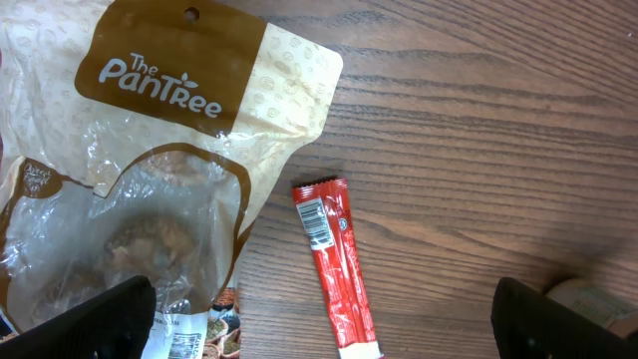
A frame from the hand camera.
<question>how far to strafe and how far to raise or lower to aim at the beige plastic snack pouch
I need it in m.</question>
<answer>0.07 metres to the left and 0.04 metres up in the gripper's frame.</answer>
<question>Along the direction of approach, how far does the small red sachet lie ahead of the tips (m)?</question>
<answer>I'd say 0.10 metres.</answer>
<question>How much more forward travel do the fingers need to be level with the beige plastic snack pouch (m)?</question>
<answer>Looks like 0.08 metres.</answer>
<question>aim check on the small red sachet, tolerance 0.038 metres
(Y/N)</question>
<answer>Y</answer>
